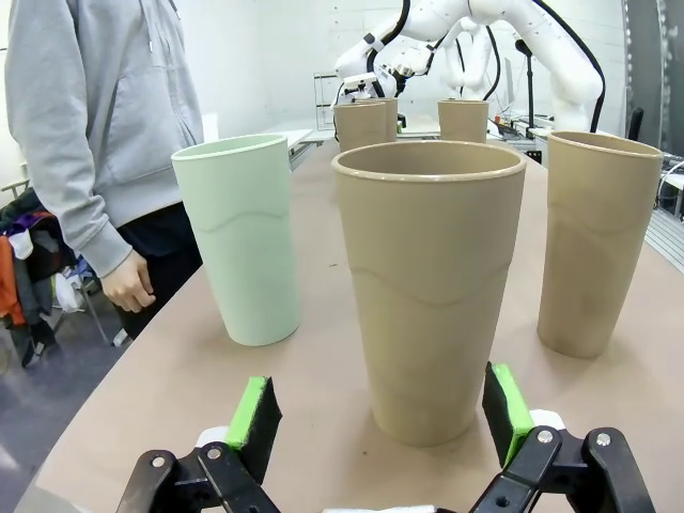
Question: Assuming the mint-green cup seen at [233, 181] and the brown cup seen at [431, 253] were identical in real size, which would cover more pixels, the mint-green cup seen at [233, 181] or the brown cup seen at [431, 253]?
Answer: the brown cup

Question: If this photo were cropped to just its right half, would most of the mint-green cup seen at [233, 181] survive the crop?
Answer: no

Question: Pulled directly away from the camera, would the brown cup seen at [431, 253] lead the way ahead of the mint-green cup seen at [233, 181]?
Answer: no

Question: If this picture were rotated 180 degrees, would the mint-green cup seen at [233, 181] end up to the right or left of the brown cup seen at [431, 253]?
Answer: right

